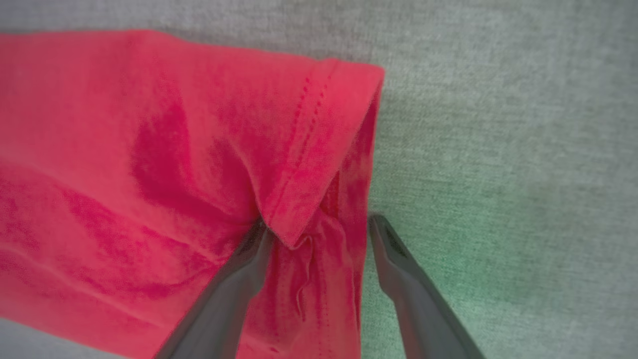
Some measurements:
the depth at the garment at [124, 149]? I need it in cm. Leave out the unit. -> 8.7
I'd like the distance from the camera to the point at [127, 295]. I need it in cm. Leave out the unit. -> 10.7
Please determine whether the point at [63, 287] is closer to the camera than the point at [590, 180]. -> No
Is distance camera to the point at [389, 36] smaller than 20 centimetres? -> Yes
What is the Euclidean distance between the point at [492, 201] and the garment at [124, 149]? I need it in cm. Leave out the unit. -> 13.1
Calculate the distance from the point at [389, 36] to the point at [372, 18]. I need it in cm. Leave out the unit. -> 0.8
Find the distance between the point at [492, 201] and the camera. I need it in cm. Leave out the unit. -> 8.4
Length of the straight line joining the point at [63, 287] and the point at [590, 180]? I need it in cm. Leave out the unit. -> 22.3
